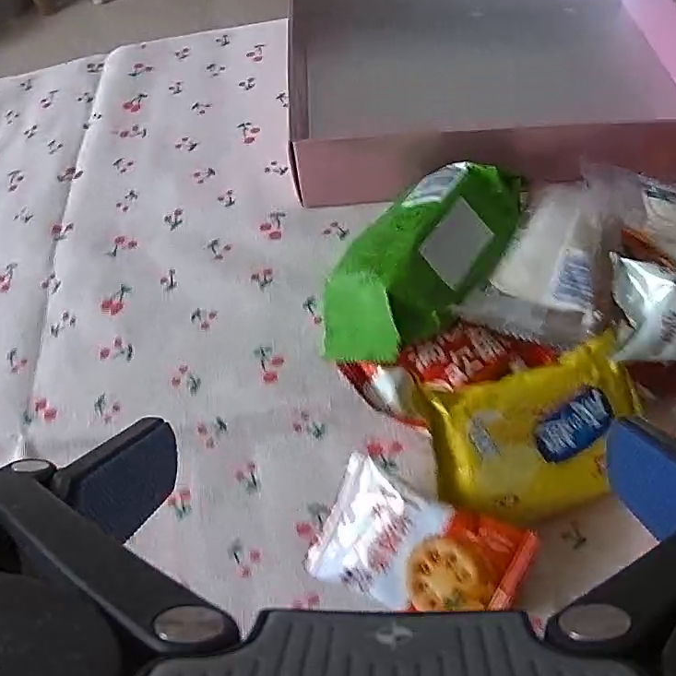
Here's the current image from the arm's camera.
Moving the pink box located at <537, 63> toward the green pack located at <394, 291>: is that a move to the left or to the right in this view?
a: right
b: left
b
The pink box located at <537, 63> doesn't move. Which direction in the frame, up or down, does the green pack have to travel to reach it?
a: up
b: down
a
So to get the pink box located at <537, 63> to the green pack, are we moving it closer to the camera or farther from the camera?
a: closer
b: farther
a
